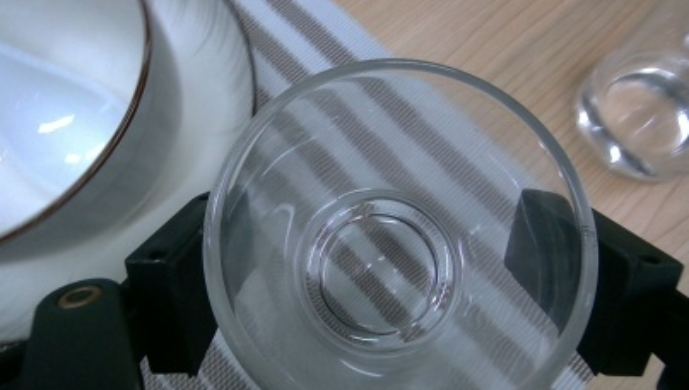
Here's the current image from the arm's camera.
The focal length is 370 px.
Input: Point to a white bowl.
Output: (53, 101)
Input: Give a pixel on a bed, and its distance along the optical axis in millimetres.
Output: The camera can't see the bed from here.
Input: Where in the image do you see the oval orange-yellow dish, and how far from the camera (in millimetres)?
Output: I can't spot any oval orange-yellow dish.
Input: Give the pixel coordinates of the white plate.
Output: (207, 86)
